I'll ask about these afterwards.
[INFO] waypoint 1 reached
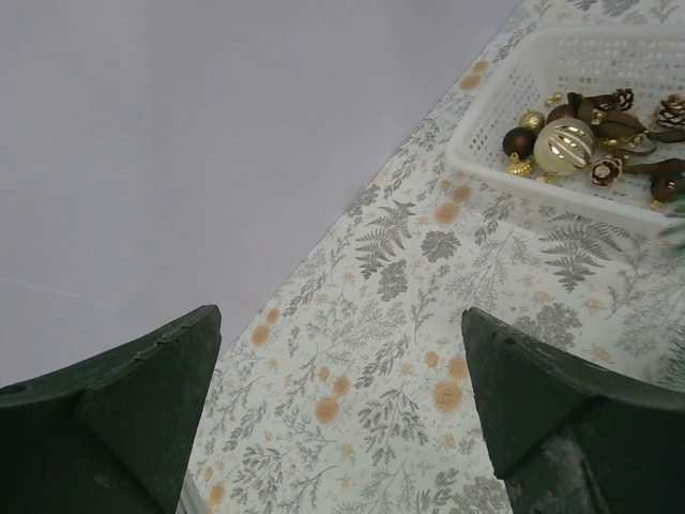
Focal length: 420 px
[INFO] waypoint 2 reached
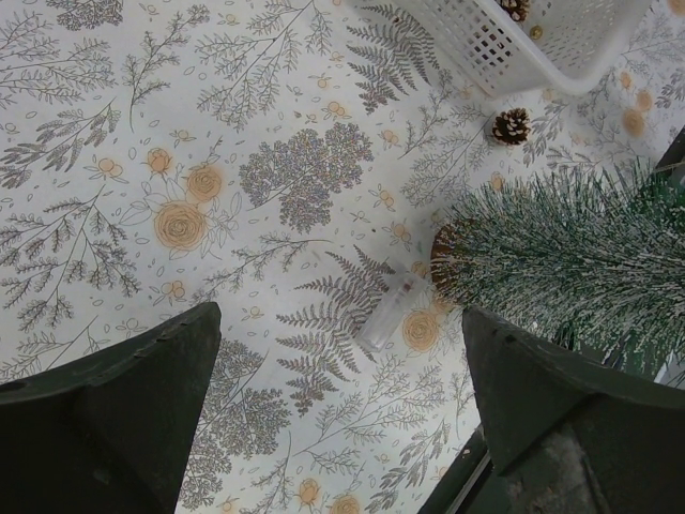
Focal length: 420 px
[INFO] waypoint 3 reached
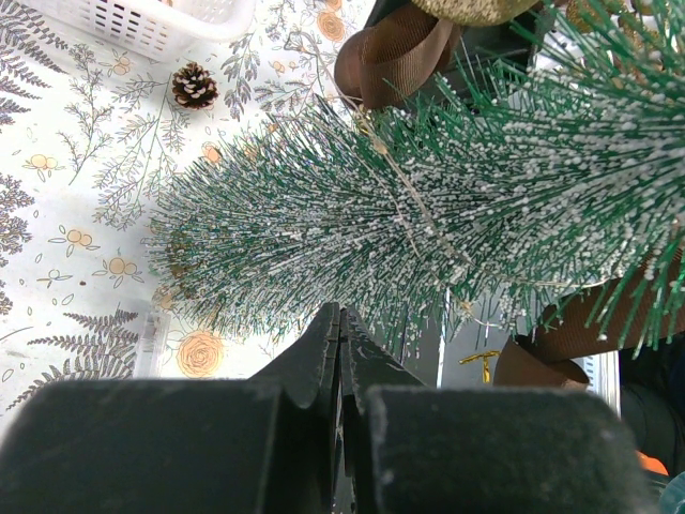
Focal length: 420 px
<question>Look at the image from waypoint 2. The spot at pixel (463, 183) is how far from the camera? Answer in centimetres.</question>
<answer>43.5</answer>
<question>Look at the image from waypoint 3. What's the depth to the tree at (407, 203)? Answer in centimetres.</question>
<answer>14.3</answer>
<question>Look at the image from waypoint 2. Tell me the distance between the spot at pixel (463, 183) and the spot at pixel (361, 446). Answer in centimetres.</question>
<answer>27.7</answer>
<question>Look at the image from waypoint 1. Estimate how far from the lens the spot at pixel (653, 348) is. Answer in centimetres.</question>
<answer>45.5</answer>
